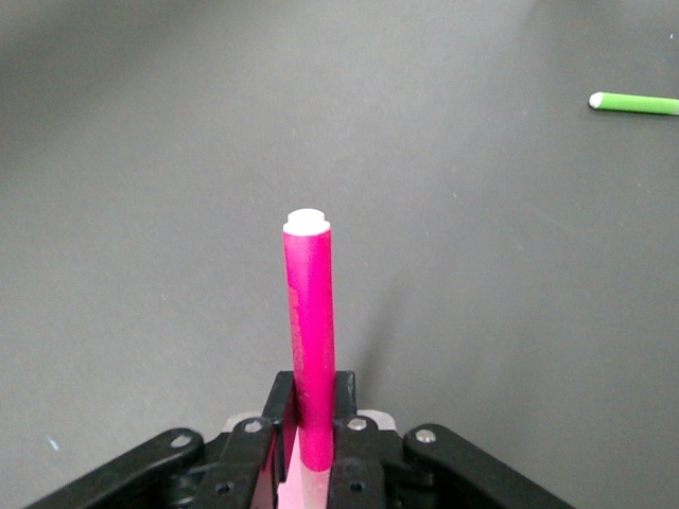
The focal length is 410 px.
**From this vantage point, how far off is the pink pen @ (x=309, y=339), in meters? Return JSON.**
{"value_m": 0.134}

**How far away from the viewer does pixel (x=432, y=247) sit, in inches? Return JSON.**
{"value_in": 13.5}

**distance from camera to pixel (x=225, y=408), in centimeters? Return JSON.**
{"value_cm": 27.3}

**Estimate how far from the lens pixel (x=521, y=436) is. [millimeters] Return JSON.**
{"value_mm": 292}

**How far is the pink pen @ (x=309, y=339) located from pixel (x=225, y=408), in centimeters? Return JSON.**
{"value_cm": 17.1}

